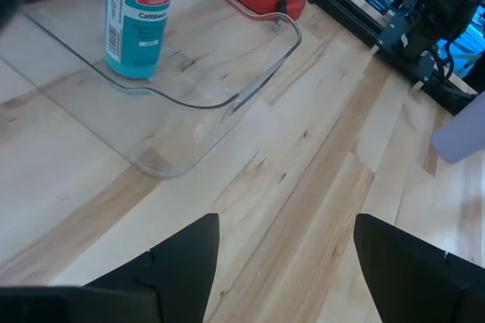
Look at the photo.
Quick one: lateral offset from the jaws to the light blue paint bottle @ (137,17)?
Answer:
Left: 0.116 m
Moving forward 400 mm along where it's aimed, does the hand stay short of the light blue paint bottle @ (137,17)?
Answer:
No
